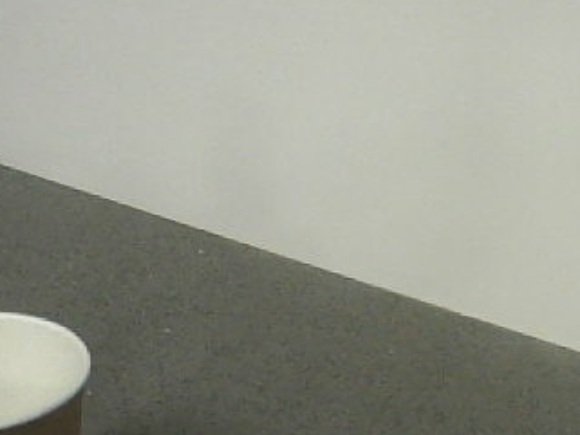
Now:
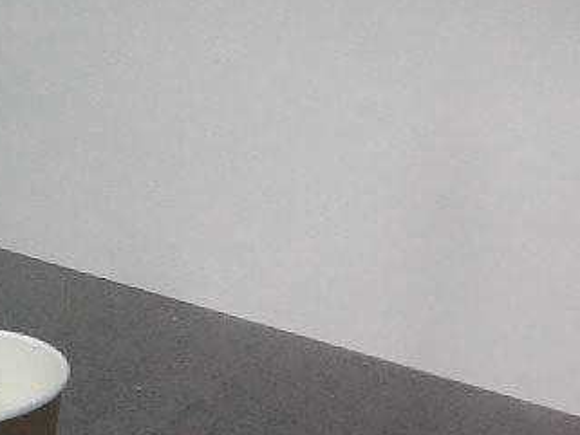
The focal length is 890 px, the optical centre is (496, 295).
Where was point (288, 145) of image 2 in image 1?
[308, 78]
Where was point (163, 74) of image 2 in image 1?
[179, 1]
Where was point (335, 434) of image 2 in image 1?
[359, 381]
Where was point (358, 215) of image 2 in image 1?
[381, 152]
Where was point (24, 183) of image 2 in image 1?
[46, 108]
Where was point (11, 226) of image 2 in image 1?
[37, 151]
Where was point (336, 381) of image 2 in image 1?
[361, 321]
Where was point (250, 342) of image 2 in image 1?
[276, 277]
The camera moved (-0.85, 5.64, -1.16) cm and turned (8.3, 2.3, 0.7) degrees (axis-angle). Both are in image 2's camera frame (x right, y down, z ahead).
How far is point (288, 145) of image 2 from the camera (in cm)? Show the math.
Same point in image 1: (308, 78)
Lens distortion: small
Corrected for the turn = (308, 78) rotated by (-8.3, -2.3, -0.7) degrees = (273, 212)
Shift in y = 212 - 145 = 67 px
Pixels from centre = 212 - 295 = -83 px
Depth = (focal length × move down - pixels from centre × move ahead) / shift = (890 × 5.64 - (-83) × (-1.16)) / 67 = (5019.6 - 96.28) / 67 = 4923.32 / 67 = 73.5 cm
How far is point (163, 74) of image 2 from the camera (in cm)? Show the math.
Same point in image 1: (179, 1)
Lens distortion: small
Corrected for the turn = (179, 1) rotated by (-8.3, -2.3, -0.7) degrees = (148, 139)
Shift in y = 139 - 74 = 65 px
Pixels from centre = 139 - 295 = -156 px
Depth = (focal length × move down - pixels from centre × move ahead) / shift = (890 × 5.64 - (-156) × (-1.16)) / 65 = (5019.6 - 180.96) / 65 = 4838.64 / 65 = 74.4 cm
